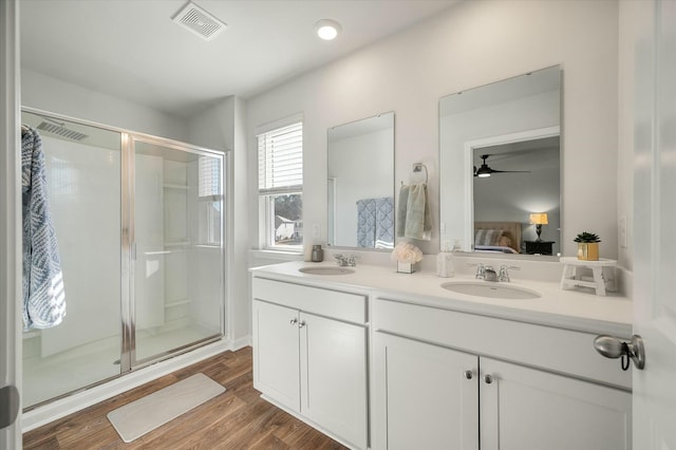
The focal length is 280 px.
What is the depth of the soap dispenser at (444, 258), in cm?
154.7
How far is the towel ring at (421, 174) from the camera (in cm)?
178.3
